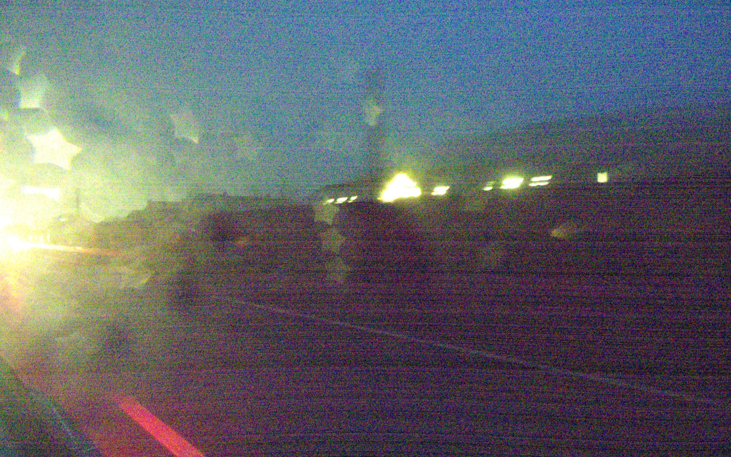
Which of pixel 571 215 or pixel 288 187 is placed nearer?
pixel 571 215

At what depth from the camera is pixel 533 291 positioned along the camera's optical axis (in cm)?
536

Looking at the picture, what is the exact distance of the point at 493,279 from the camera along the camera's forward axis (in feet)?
18.5

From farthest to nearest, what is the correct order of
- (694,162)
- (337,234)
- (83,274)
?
(83,274) → (337,234) → (694,162)

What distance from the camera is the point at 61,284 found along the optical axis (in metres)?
11.7

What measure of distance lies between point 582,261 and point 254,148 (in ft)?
17.3

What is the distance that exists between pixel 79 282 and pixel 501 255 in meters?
12.6

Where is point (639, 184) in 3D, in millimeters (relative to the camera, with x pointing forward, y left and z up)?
(5365, -3954, 591)

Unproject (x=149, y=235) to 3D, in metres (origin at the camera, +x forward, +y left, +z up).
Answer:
(17.51, 9.67, -0.38)

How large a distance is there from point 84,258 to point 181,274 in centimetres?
1446

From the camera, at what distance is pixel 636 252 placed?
5.39m

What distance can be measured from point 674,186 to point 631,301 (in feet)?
5.65

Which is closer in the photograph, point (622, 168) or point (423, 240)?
point (622, 168)

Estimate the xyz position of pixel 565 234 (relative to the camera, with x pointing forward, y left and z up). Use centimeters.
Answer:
(600, -324, -11)

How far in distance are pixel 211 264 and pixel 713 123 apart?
1124 cm

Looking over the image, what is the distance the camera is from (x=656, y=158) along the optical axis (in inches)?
208

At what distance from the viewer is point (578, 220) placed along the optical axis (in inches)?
232

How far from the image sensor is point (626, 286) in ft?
17.7

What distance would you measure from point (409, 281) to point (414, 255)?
129 centimetres

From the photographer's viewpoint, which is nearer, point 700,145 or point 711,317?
point 711,317

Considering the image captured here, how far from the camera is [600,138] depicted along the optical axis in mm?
5654

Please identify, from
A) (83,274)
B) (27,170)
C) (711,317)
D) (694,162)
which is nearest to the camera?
(27,170)

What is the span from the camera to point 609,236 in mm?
5625
